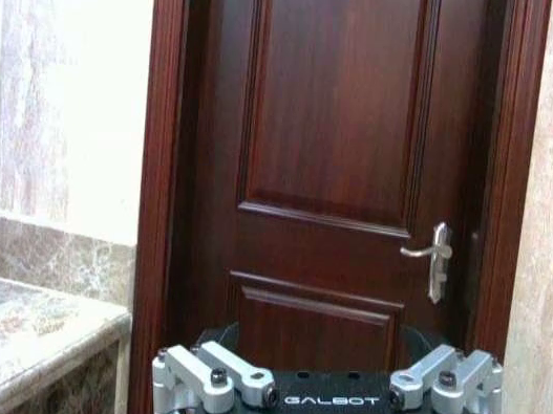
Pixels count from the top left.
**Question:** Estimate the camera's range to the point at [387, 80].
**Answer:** 80.0 cm or so.

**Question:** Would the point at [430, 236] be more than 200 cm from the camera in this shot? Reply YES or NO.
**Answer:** NO

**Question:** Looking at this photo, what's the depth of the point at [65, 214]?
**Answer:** Estimated at 83.8 cm.

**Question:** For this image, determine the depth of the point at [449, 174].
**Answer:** 77.3 cm from the camera.

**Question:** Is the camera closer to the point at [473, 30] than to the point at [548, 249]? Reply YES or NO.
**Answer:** NO

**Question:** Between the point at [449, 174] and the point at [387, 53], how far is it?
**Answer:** It comes to 26.0 cm.

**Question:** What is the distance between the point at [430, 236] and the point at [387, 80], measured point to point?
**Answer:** Around 29.7 cm, point to point.

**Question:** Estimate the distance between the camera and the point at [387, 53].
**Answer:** Roughly 80.0 cm.

